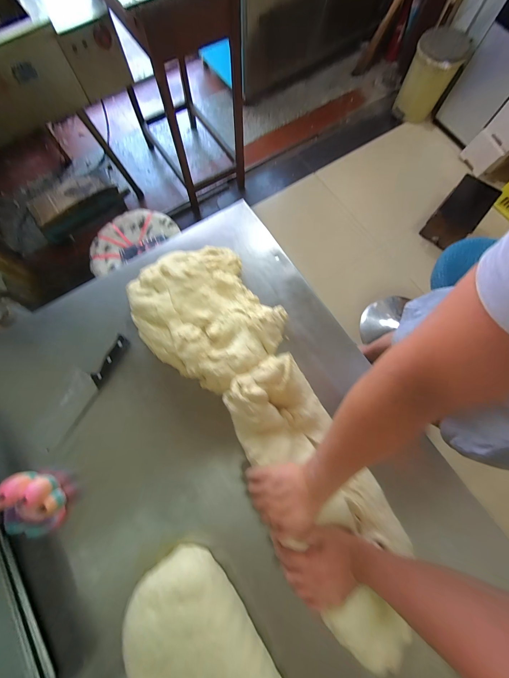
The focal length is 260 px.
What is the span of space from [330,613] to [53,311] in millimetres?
868

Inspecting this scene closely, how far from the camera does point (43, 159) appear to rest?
1.637 metres

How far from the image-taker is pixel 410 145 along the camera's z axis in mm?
1717

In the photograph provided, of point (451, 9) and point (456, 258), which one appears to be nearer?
point (456, 258)

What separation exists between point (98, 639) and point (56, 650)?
0.078 meters

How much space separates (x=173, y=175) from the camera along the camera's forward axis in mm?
1657

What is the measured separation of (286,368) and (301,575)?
36.1 centimetres

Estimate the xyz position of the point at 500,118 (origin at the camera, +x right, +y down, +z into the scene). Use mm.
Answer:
(1317, -1183, 1413)

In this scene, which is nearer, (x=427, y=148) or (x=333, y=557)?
(x=333, y=557)

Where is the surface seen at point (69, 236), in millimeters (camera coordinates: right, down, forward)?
(-1057, -585, 1441)

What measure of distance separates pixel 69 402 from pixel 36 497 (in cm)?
19.0

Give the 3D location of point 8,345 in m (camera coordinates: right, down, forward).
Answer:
(-0.617, 0.015, 0.628)

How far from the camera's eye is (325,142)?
1748 millimetres

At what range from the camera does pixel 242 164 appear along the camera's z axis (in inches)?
62.15

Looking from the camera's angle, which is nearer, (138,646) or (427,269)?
(138,646)

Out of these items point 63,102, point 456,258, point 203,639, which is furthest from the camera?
point 63,102

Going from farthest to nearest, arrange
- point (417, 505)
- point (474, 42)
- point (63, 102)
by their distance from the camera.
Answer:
point (474, 42), point (63, 102), point (417, 505)

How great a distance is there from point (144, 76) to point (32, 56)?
1.378 meters

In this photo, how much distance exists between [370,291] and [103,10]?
5.609ft

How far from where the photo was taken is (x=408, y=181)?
1.668 meters

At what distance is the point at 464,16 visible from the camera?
1.449 metres

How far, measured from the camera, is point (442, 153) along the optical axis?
167.7cm

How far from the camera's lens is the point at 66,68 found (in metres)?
0.999
